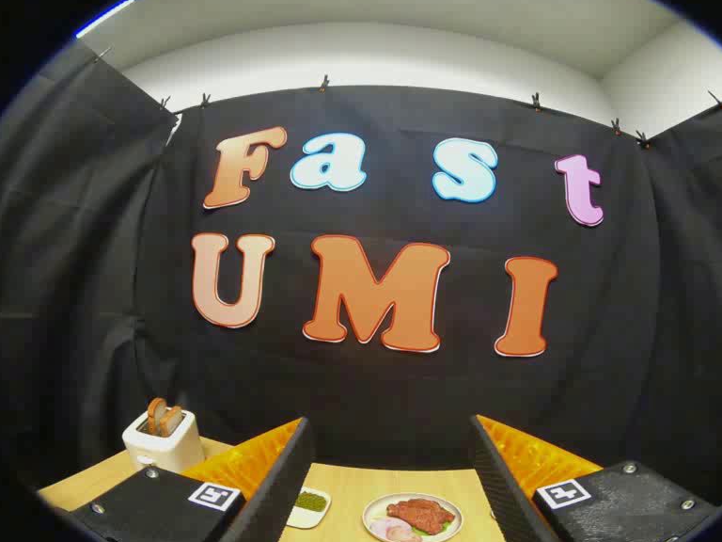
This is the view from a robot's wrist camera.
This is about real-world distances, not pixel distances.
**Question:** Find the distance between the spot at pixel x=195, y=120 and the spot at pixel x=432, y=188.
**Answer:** That's roughly 38.4 in.

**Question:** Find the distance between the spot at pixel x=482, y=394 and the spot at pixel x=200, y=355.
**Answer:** That's roughly 34.2 in.

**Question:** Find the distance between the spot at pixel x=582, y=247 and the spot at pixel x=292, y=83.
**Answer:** That's roughly 48.2 in.

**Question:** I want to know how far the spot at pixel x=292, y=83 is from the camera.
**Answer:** The depth is 38.7 in.

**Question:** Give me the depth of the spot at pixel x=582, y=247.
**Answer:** The spot at pixel x=582, y=247 sits about 28.5 in away.

